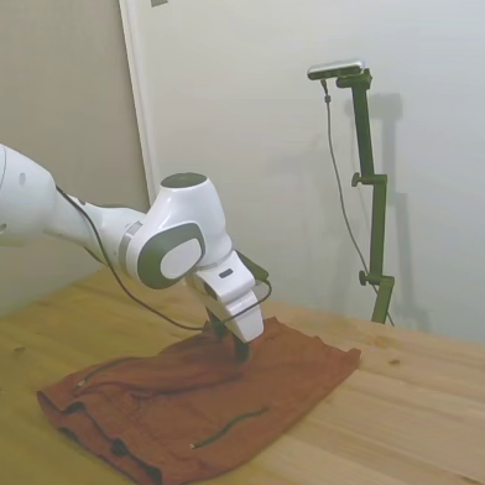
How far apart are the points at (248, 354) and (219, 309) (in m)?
0.111
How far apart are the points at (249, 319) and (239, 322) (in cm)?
1.7
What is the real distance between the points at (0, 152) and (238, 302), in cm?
39.3
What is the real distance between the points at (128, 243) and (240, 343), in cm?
27.6
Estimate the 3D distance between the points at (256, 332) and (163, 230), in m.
0.219
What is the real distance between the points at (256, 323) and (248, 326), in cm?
1.5
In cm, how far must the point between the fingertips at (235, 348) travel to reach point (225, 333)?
3.3
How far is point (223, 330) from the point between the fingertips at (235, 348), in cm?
3.7
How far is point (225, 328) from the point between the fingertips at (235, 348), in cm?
3.8
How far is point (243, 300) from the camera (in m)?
0.716
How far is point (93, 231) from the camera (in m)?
0.717
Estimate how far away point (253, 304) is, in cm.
71.8
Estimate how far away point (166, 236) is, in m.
0.652
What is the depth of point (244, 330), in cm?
72.1
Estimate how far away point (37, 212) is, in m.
0.520
